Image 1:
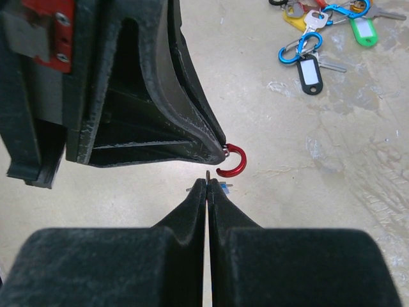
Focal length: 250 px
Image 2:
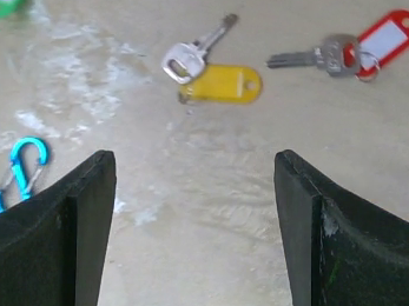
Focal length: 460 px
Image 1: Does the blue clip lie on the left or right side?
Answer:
right
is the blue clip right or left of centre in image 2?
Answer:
left
